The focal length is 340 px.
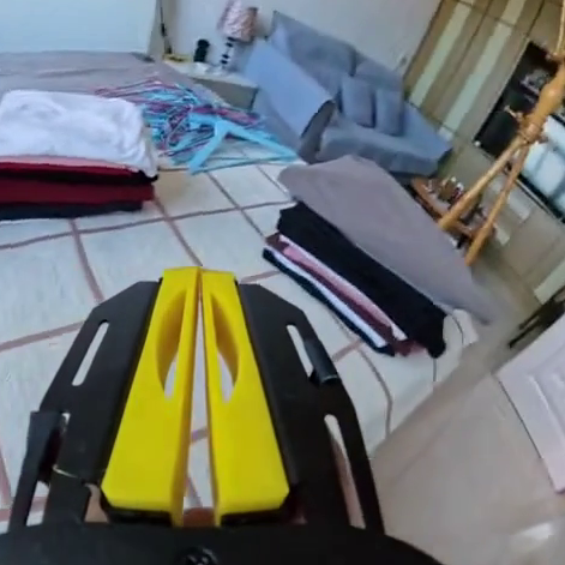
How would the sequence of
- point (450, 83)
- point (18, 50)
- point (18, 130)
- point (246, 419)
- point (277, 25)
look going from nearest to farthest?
point (246, 419) → point (18, 130) → point (18, 50) → point (277, 25) → point (450, 83)

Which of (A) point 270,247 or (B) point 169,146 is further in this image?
(B) point 169,146

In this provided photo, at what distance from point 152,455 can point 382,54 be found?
397.3 centimetres

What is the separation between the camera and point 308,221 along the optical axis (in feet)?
1.964

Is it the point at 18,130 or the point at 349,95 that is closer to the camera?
the point at 18,130

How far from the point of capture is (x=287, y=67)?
1.922m

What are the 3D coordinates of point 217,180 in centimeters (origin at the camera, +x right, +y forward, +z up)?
(-15.4, 81.9, 25.7)

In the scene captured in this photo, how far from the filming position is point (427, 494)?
118.3cm

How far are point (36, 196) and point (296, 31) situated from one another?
247.0 cm

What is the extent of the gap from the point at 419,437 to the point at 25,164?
1.651m

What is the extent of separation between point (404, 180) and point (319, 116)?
1.463 m

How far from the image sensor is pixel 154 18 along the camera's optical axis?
1568 mm

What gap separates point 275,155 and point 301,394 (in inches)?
42.24

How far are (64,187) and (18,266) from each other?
0.157m

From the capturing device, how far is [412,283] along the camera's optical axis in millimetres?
546

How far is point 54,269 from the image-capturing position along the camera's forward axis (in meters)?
0.429

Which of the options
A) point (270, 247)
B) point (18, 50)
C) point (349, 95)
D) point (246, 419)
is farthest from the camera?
point (349, 95)

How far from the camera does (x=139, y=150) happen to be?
1.669 ft

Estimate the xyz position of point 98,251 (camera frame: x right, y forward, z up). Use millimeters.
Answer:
(-295, 494, 57)

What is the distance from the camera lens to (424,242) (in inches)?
24.99

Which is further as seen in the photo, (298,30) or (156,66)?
(298,30)

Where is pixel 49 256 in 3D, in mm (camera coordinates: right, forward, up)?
(-358, 441, 50)

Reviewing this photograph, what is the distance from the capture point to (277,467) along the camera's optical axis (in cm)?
6.3
